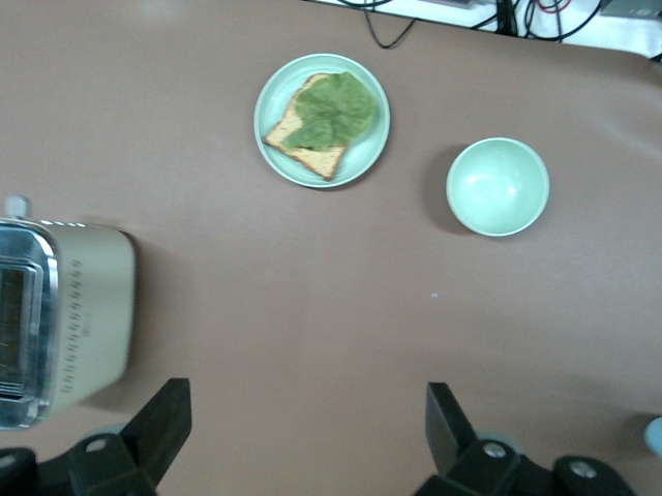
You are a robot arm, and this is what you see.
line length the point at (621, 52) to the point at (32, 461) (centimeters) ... 77
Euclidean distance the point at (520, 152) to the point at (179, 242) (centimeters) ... 52
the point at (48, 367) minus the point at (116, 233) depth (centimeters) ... -14
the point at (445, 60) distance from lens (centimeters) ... 60
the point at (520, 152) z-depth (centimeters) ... 55
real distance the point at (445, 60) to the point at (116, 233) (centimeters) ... 56
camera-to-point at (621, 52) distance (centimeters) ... 58
